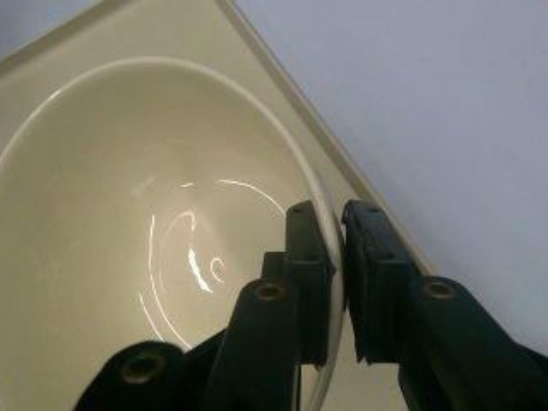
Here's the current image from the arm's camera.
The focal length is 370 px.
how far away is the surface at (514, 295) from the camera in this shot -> 0.229m
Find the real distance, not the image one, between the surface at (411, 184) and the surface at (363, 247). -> 0.194m
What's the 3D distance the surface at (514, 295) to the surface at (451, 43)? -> 0.188m
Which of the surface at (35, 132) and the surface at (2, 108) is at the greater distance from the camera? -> the surface at (2, 108)
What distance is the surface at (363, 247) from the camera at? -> 0.078m
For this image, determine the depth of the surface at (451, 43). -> 0.273m
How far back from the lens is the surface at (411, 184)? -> 0.254m
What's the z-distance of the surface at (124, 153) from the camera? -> 0.143m
